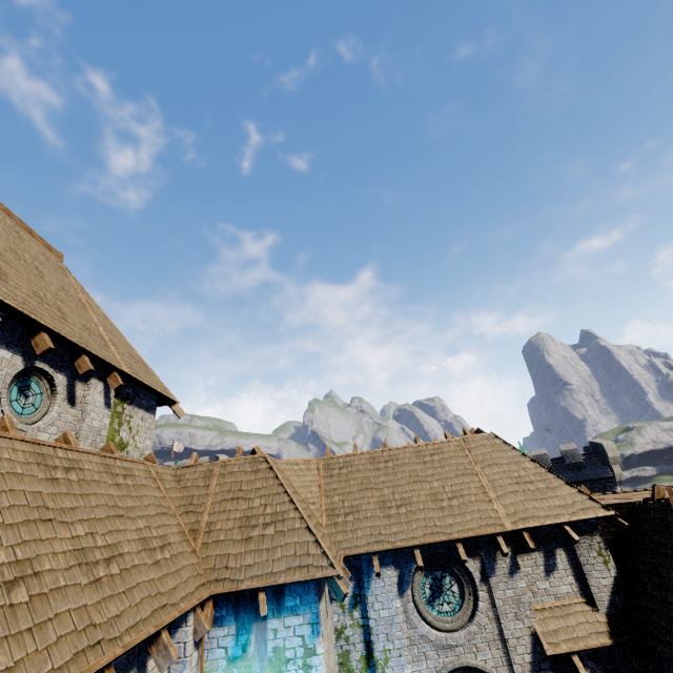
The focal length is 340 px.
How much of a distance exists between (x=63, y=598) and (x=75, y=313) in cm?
833

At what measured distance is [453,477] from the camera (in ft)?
40.6

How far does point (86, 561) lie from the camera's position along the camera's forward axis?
5.28 meters

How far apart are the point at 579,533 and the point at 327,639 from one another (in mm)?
8478

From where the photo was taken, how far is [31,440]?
19.7 feet

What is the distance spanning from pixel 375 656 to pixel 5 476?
10406mm

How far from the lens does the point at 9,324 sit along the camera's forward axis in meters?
7.54

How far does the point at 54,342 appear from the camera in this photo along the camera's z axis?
8695 millimetres

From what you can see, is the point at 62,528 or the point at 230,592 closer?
the point at 62,528

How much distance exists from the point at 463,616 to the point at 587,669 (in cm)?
339

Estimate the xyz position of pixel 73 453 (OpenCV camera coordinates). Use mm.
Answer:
(-5367, 2389, 6855)

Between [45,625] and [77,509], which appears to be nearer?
[45,625]

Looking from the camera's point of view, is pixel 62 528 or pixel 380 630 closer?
pixel 62 528

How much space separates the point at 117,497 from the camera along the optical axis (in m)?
7.16

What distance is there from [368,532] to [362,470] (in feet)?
7.83

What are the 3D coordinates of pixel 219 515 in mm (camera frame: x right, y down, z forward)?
(-3253, 4974, 9336)

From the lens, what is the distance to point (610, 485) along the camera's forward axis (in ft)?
96.1

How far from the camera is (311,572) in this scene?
25.9ft

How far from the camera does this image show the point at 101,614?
486 cm

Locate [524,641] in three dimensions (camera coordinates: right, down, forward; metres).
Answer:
(5.40, 8.79, 9.68)

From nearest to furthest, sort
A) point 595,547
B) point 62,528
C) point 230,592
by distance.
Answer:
1. point 62,528
2. point 230,592
3. point 595,547

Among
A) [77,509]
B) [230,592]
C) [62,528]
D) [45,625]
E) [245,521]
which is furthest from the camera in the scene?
[245,521]

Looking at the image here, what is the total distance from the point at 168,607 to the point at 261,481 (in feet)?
13.4
